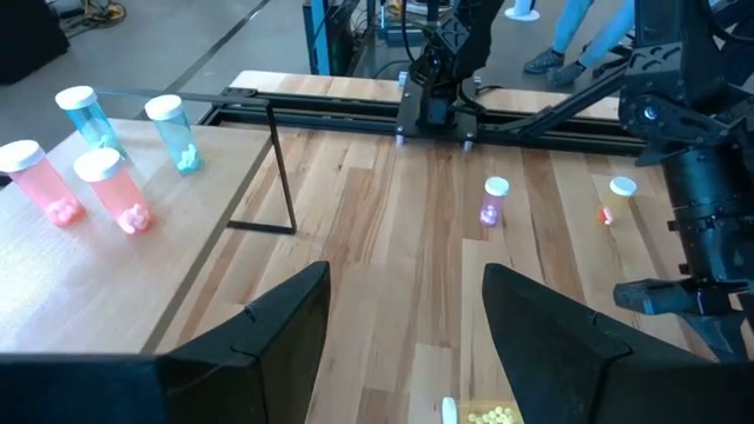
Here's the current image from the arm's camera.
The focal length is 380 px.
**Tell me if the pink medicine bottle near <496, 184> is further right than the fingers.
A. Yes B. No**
A. Yes

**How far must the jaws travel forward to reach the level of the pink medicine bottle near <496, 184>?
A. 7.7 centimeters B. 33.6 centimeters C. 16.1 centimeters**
B. 33.6 centimeters

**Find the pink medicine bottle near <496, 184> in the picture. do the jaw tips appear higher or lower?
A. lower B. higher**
A. lower

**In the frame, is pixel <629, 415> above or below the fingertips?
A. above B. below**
B. below

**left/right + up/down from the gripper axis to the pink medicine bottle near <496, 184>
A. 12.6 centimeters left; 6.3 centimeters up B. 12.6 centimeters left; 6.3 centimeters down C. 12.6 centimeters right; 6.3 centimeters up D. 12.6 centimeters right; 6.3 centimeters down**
D. 12.6 centimeters right; 6.3 centimeters down

